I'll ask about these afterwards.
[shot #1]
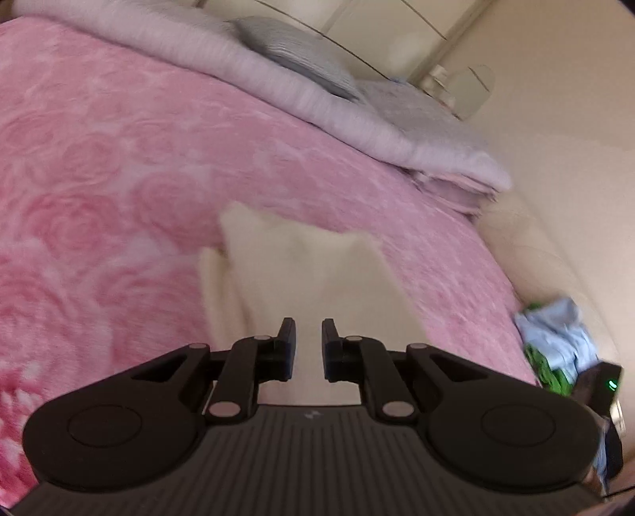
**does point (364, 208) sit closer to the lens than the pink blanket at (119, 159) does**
Nope.

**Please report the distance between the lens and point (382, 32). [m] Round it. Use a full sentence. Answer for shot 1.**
The estimated depth of point (382, 32) from the camera is 1.75 m.

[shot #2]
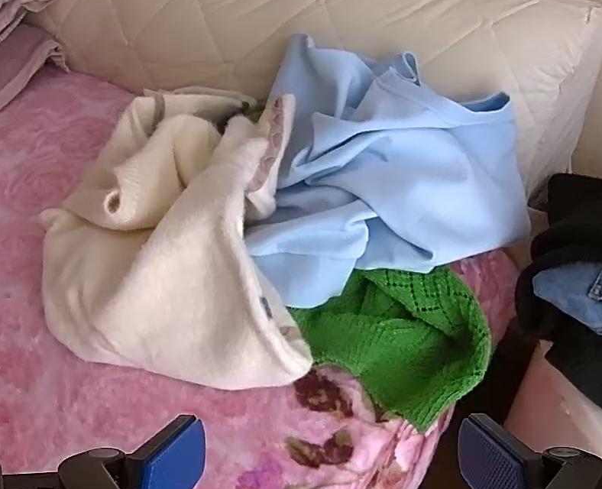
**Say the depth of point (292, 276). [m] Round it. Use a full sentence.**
Point (292, 276) is at a depth of 0.55 m.

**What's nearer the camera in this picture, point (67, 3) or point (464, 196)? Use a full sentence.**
Point (67, 3) and point (464, 196) differ in depth, and the closer of them is point (464, 196).

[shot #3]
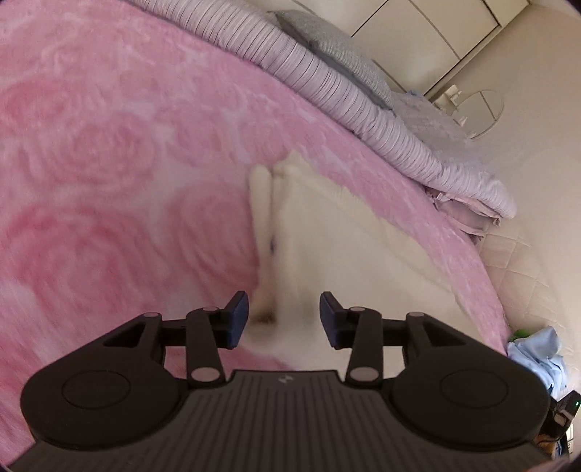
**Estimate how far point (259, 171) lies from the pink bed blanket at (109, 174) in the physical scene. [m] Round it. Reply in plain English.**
Straight-line distance, the pink bed blanket at (109, 174) to point (259, 171): 0.17 m.

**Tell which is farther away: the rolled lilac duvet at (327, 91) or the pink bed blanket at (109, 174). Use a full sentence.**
Of the rolled lilac duvet at (327, 91) and the pink bed blanket at (109, 174), the camera is farther from the rolled lilac duvet.

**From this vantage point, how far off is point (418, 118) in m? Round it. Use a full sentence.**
Relative to the camera, point (418, 118) sits at a depth of 1.02 m.

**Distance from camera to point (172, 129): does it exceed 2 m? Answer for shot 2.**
Nope.

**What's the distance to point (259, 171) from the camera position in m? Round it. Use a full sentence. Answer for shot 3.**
The depth at point (259, 171) is 0.31 m.

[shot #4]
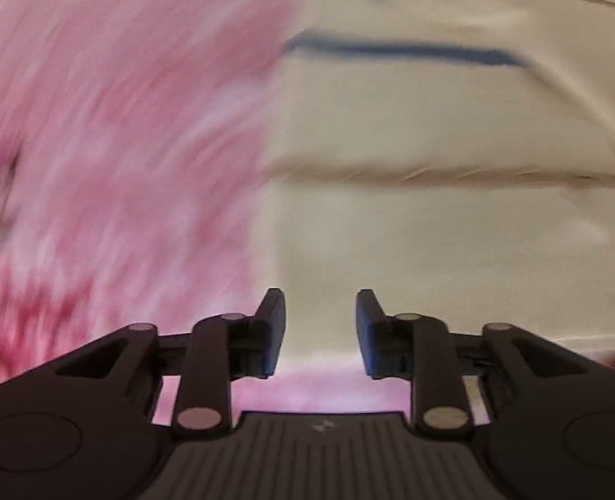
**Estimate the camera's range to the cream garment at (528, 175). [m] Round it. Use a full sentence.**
The cream garment at (528, 175) has a depth from the camera of 0.25 m.

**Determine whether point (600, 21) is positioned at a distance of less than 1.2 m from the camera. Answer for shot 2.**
Yep.

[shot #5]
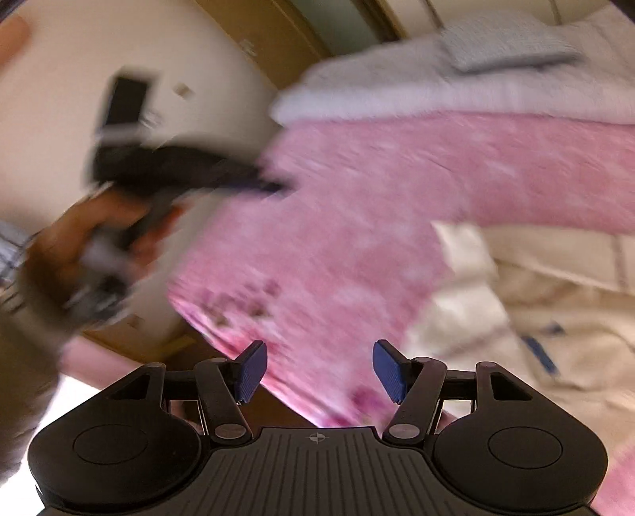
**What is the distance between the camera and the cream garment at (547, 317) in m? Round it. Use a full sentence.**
From the lens, the cream garment at (547, 317) is about 0.35 m away.

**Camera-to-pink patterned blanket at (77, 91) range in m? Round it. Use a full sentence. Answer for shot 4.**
Seen from the camera, the pink patterned blanket at (77, 91) lies at a depth of 0.35 m.

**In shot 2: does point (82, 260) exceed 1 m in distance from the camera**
Nope.

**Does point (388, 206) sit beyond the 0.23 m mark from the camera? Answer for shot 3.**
Yep.

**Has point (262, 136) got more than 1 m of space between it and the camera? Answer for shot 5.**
Yep.

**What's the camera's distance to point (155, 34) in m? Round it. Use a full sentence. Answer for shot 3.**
Looking through the camera, point (155, 34) is about 0.39 m away.

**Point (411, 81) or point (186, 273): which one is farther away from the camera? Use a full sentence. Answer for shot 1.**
Of the two, point (411, 81) and point (186, 273), the farther is point (411, 81).

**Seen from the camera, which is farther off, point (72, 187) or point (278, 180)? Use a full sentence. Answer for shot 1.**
Of point (72, 187) and point (278, 180), the one sitting further away is point (278, 180).

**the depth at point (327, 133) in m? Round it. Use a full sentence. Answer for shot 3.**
The photo places point (327, 133) at a depth of 0.58 m.

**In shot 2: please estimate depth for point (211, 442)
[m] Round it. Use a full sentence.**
By my estimate, point (211, 442) is 0.51 m from the camera.

